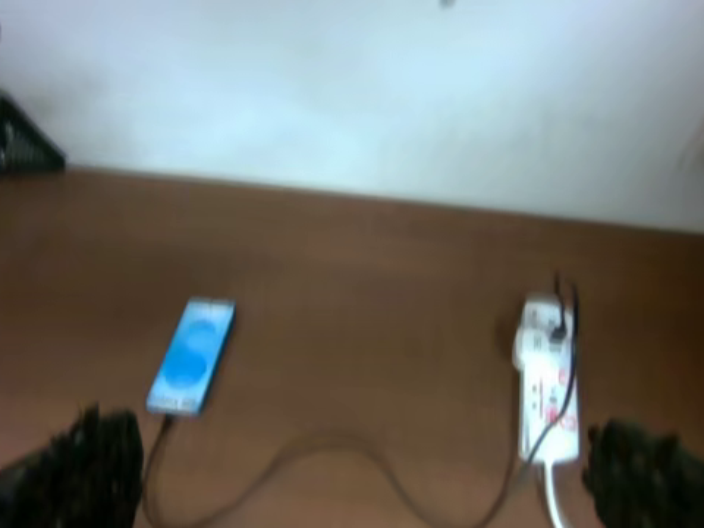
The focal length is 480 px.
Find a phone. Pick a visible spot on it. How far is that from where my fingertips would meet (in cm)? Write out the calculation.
Where the fingertips would meet: at (371, 437), depth ≈ 9.5 cm
Phone: at (195, 349), depth ≈ 63.9 cm
Forward = object depth - fingertip depth = 63.9 - 9.5 = 54.4 cm
Right of the fingertips ≈ -23.7 cm
Down from the fingertips ≈ 8.3 cm
Straight-line distance = √(forward² + right² + down²) = √(54.4² + (-23.7)² + 8.3²) = 59.9 cm
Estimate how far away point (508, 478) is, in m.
0.541
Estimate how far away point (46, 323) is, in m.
0.679
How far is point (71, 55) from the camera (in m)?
0.692
